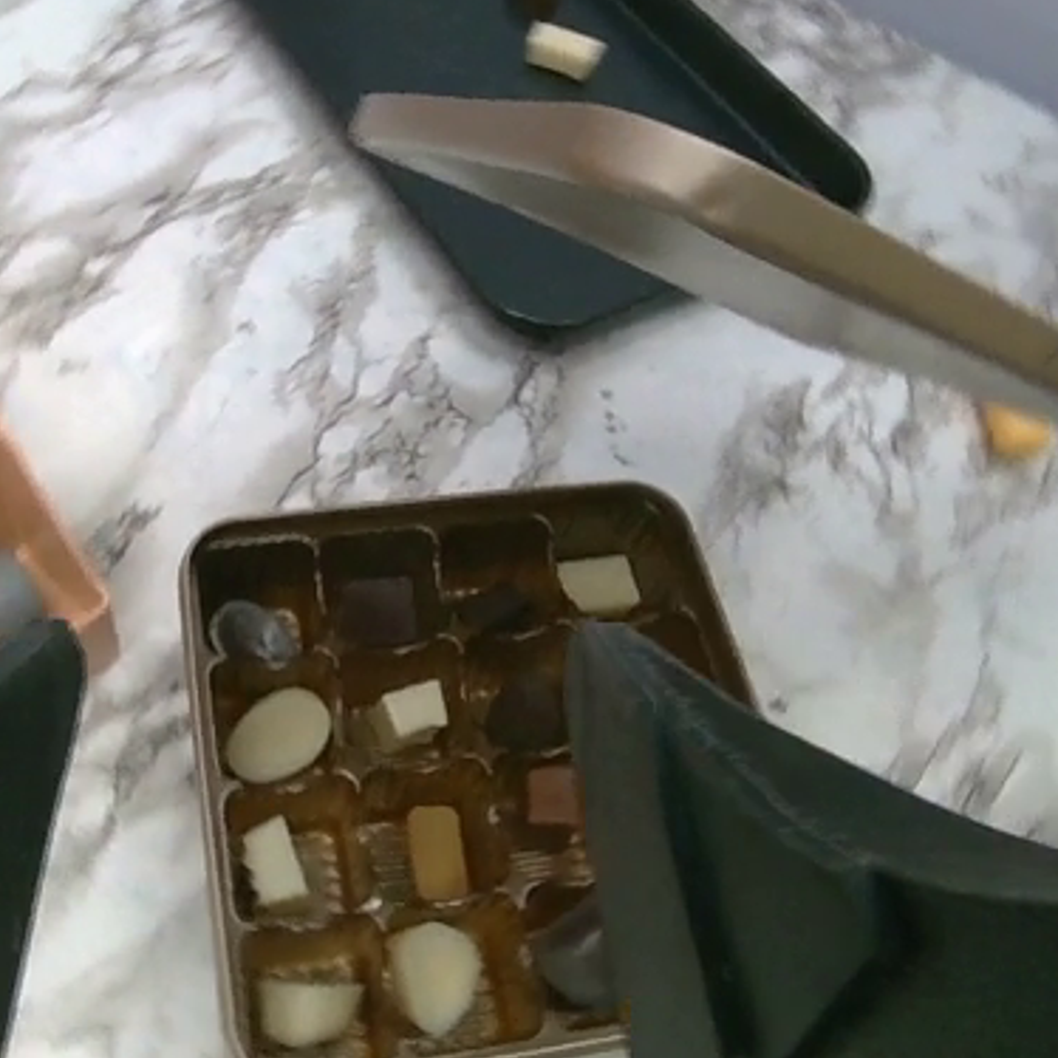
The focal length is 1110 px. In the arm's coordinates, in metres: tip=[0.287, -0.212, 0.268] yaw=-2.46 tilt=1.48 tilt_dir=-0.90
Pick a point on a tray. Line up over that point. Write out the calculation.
Tray: at (456, 547)
Going straight down, the gripper lands at: (287, 998)
Error right in the picture ≈ 0.055 m
Error up in the picture ≈ 0.150 m
Picture right, in the arm's axes = (cos(yaw), sin(yaw)) = (cos(-2.46), sin(-2.46)) = (-0.777, -0.630)
Picture up, in the arm's axes = (-sin(yaw), cos(yaw)) = (0.630, -0.777)
Move = error right · picture right + error up · picture up = 0.055 · (-0.777, -0.630) + 0.150 · (0.630, -0.777) = (0.052, -0.151) m
Goal = tip + move = (0.287, -0.212) + (0.052, -0.151) = (0.339, -0.363) m
Length of the move = √(0.052² + (-0.151)²) = 0.160 m
Lined up to begin with (within 0.02 m)? 0.160 ≥ 0.02, so no
